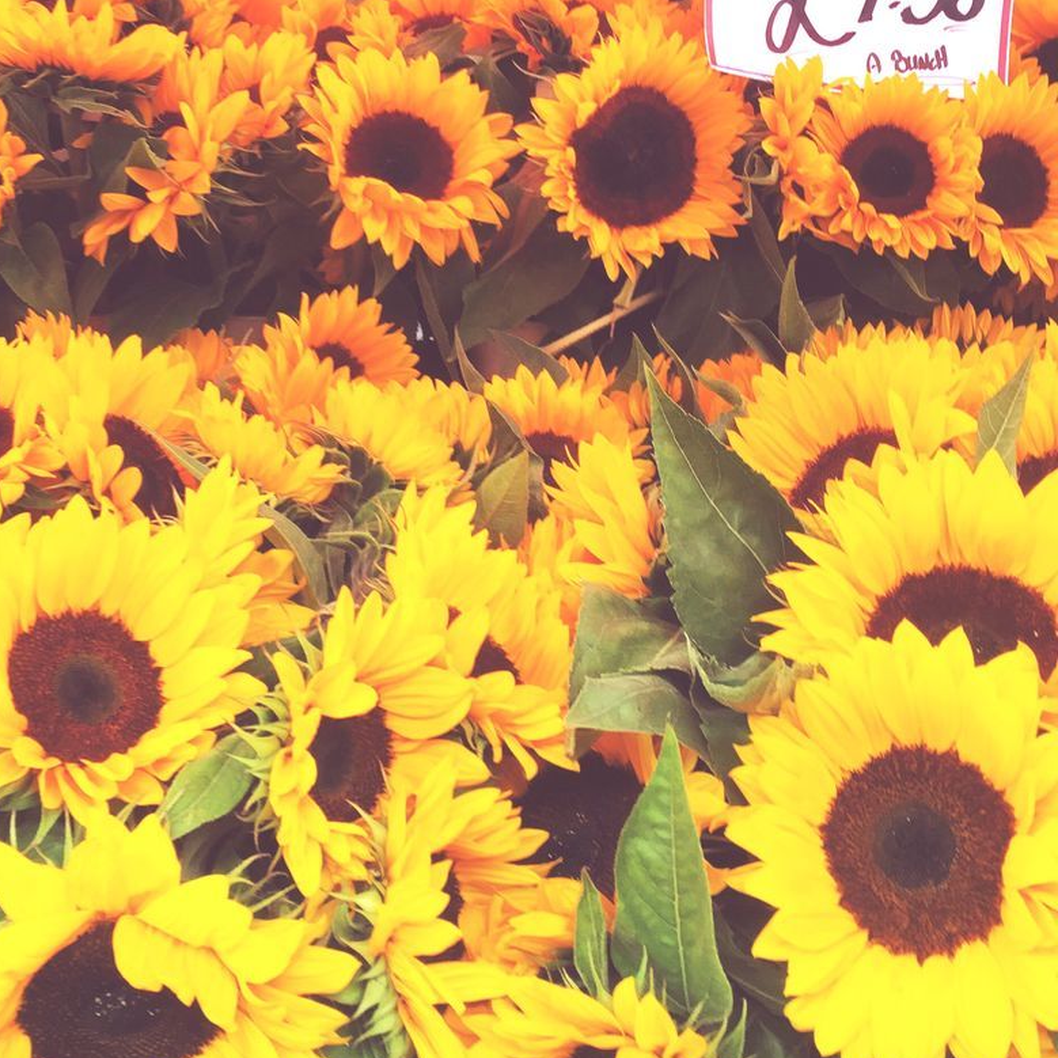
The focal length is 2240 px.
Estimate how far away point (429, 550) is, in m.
1.028
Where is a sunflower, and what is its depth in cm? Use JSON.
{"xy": [90, 658], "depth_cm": 96.5}
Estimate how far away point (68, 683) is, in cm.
95.3
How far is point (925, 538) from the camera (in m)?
0.943
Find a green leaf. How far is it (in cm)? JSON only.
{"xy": [668, 897], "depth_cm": 87.9}
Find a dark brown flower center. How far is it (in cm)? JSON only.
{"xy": [920, 849], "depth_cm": 86.1}
